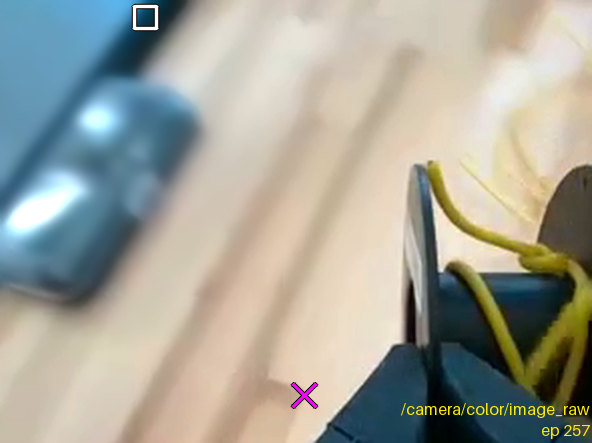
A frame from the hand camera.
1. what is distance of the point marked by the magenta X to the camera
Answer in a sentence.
From the look of it, the point marked by the magenta X is 13.1 inches from the camera.
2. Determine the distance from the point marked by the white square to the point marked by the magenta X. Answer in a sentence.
Measured point to point, the point marked by the white square and the point marked by the magenta X are 13.8 inches apart.
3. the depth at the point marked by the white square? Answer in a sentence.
Looking through the camera, the point marked by the white square is about 21.4 inches away.
